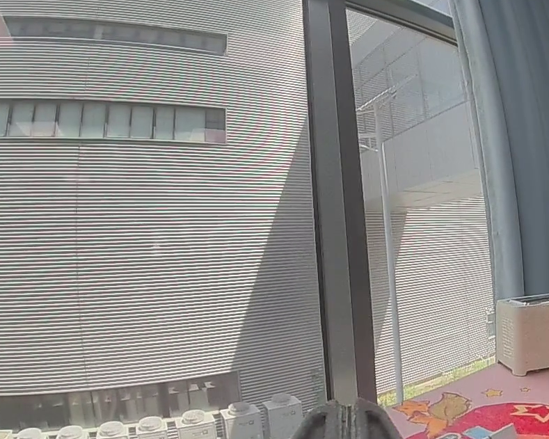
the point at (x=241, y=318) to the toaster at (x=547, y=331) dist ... 0.776m.
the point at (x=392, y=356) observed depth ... 1.109m.
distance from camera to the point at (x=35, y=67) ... 0.861m.
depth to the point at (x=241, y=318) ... 1.000m.
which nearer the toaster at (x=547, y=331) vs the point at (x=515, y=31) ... The toaster at (x=547, y=331).
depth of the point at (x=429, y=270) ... 1.209m.
